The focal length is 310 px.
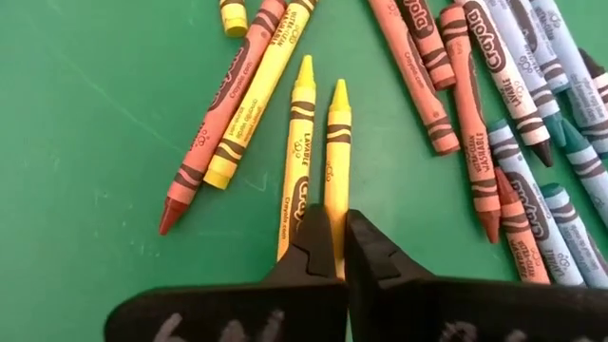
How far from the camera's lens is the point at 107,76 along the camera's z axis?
0.107 meters

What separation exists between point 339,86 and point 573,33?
0.103 metres

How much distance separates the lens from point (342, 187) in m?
0.108

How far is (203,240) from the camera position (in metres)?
0.109

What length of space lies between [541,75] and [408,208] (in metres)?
0.074

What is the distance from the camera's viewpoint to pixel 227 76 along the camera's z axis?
106mm

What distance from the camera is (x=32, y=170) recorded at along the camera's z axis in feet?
0.341

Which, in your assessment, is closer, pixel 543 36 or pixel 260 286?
pixel 260 286

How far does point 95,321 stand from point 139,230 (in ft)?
0.114

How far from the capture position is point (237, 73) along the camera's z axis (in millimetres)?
105

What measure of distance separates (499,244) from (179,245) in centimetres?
12.1

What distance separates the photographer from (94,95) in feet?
0.350

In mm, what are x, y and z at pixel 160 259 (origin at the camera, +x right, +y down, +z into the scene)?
(-52, 31, 107)

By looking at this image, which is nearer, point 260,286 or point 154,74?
point 260,286

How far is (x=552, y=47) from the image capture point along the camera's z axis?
0.121 m

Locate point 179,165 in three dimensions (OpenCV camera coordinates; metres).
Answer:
(-0.045, -0.002, 0.109)

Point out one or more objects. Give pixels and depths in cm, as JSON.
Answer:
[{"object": "yellow crayon", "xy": [336, 162], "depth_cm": 10.9}]

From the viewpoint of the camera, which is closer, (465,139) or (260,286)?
(260,286)
